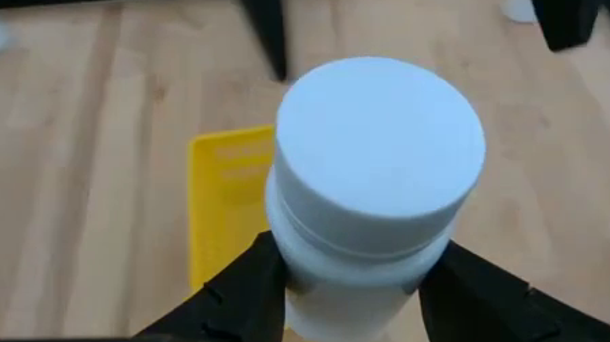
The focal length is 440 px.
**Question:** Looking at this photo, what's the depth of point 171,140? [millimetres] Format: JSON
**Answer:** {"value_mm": 401}

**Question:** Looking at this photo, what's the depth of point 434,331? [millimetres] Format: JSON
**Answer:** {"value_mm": 90}

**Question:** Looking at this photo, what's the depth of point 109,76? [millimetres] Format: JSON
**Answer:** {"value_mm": 444}

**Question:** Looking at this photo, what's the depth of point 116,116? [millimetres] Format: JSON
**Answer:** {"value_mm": 418}

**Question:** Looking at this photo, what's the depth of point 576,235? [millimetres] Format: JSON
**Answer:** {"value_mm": 345}

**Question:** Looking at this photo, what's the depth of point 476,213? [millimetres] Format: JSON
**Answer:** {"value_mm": 357}

